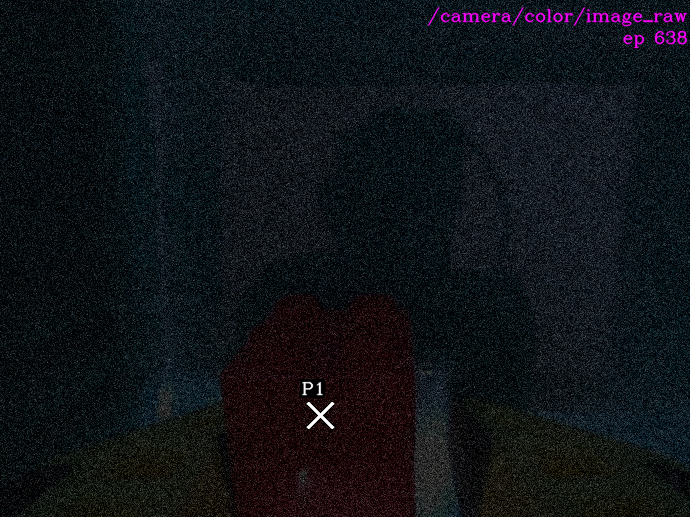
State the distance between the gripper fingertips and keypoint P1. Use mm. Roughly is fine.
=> 27
